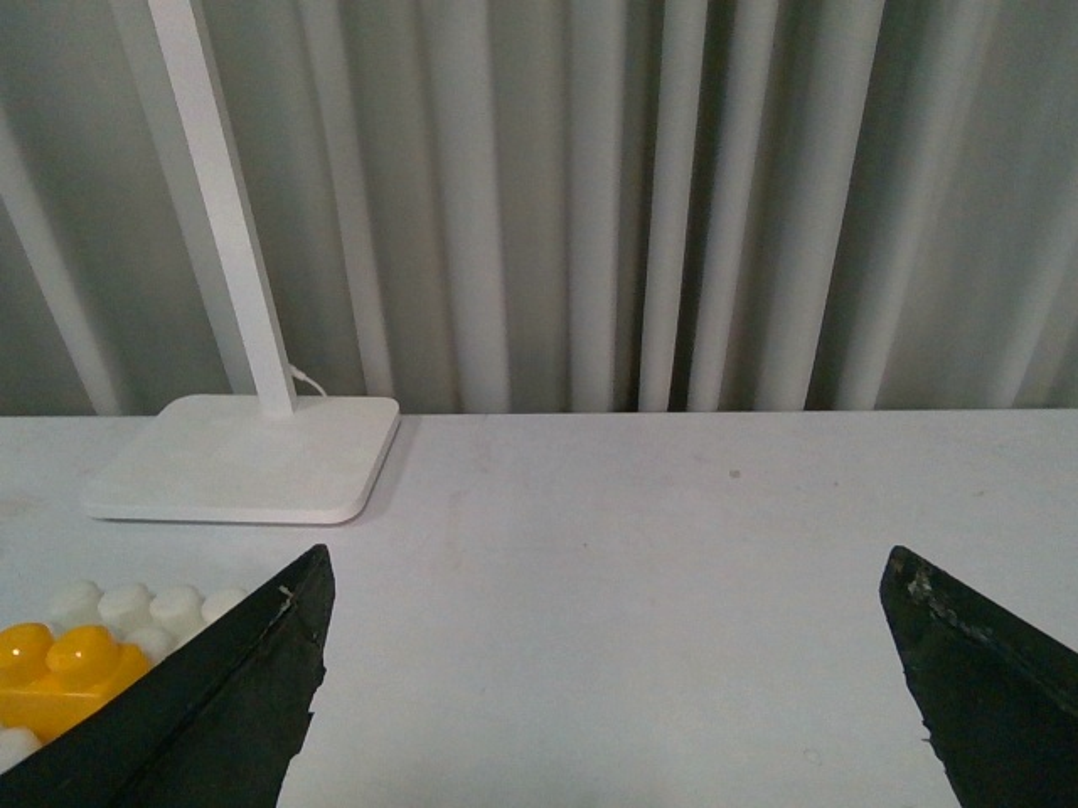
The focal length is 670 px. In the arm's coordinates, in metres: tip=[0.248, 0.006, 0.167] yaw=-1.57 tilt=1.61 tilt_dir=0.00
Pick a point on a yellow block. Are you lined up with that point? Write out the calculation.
Yellow block: pixel (64, 670)
Where the gripper would land if it went straight down: below the picture
Gap right in the picture ~ -0.227 m
Gap up in the picture ~ 0.131 m
Picture right, in the arm's axes = (cos(yaw), sin(yaw)) = (cos(-1.57), sin(-1.57)) = (0.001, -1.000)
Picture up, in the arm's axes = (-sin(yaw), cos(yaw)) = (1.000, 0.001)
Move = gap right * picture right + gap up * picture up = -0.227 * (0.001, -1.000) + 0.131 * (1.000, 0.001) = (0.131, 0.227) m
Target = tip + move = (0.248, 0.006) + (0.131, 0.227) = (0.379, 0.233) m
Distance to move = sqrt(0.131**2 + 0.227**2) = 0.262 m
Lined up (within 0.02 m)? 0.262 >= 0.02, so no
